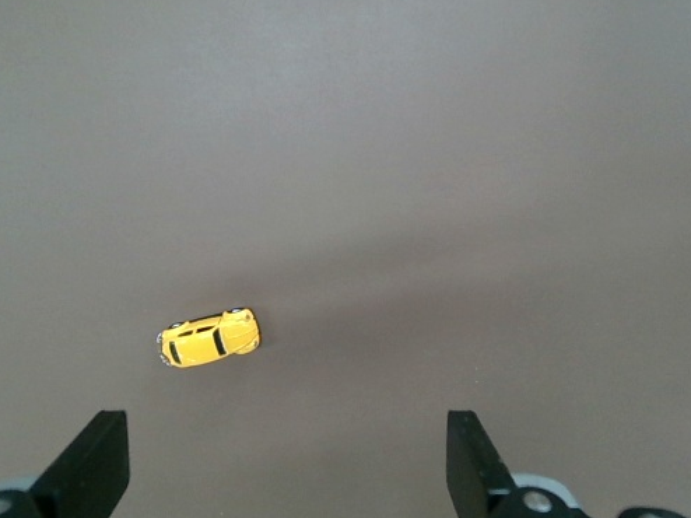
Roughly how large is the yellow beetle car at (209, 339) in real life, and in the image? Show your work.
Physical size ≈ 10.7 cm
Edge pixels: (161, 351), (258, 327)
Size in the image = sqrt((258 - 161)^2 + (351 - 327)^2) = 100 px
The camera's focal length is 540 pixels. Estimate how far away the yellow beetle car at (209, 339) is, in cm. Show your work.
Depth = focal length * physical size / size in the image = 540 * 10.7 / 100 = 57.8 cm
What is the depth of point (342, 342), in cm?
60.4
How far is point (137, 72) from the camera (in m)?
0.555
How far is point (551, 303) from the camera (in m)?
0.594
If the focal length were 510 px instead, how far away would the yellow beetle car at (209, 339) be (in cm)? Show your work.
Depth = focal length * physical size / size in the image = 510 * 10.7 / 100 = 54.6 cm
